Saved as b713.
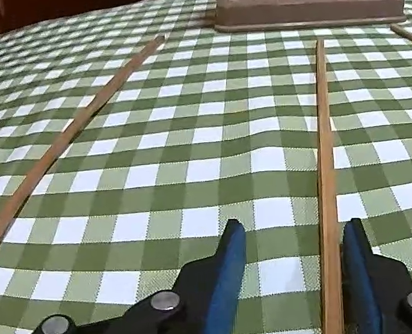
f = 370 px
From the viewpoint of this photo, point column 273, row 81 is 226 mm away.
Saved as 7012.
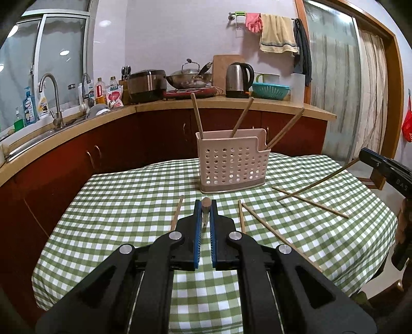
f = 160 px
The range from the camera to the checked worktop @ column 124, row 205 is 357 mm.
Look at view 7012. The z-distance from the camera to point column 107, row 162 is 685 mm.
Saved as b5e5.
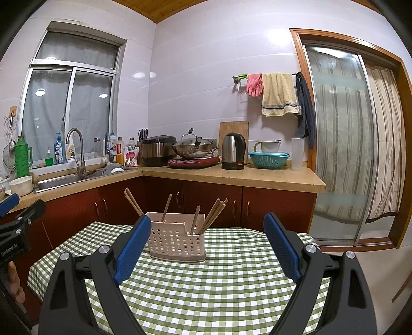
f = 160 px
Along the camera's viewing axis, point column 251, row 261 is 425 mm out.
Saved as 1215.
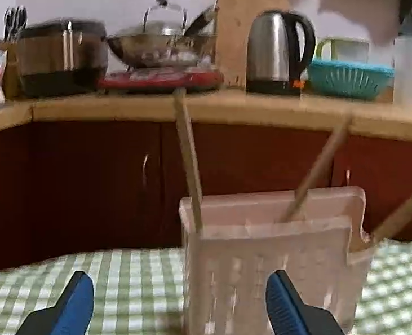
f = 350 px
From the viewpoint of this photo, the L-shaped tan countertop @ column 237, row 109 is 680 mm away.
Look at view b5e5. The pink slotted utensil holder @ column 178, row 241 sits 424 mm from the camera.
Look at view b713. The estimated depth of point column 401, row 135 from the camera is 163 mm.
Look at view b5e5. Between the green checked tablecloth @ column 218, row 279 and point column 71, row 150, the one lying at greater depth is point column 71, row 150.
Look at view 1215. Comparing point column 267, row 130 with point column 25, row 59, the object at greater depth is point column 25, row 59.
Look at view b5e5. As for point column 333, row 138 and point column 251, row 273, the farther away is point column 333, row 138.
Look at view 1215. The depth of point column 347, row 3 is 1058 mm.
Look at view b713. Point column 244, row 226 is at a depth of 138 mm.
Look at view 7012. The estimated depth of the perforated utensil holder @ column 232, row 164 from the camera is 370 mm.
